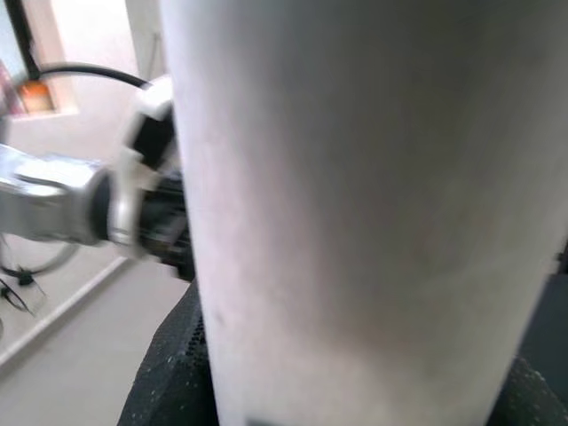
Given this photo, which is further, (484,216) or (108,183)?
(108,183)

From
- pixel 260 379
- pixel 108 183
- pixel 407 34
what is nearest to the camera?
pixel 407 34

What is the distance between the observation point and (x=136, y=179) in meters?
0.222

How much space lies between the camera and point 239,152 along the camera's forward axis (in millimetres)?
46

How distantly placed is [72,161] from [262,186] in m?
0.243

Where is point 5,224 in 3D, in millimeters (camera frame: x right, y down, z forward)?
(-188, 11, 242)

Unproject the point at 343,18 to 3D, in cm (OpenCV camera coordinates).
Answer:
(0.6, -1.9, 3.6)

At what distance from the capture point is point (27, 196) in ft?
0.743

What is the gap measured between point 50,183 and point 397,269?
24.6 centimetres

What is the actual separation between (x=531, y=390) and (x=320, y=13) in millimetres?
70

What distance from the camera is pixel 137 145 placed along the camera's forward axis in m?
0.214

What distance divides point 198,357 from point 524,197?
0.058 metres

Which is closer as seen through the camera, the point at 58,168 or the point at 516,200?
the point at 516,200

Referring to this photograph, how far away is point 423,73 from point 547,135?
1.6 cm

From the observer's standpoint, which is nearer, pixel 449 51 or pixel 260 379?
pixel 449 51

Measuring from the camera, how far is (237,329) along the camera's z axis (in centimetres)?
5.8

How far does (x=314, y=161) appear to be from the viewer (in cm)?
4.3

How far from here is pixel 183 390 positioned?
6.2 centimetres

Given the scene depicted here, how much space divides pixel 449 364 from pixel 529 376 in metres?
0.021

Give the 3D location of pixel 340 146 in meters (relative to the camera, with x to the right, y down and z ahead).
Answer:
(0.006, -0.007, 0.041)

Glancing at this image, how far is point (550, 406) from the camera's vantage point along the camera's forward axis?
61 mm

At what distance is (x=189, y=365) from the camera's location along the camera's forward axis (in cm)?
6.5

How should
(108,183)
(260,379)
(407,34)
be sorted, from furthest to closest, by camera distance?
(108,183), (260,379), (407,34)
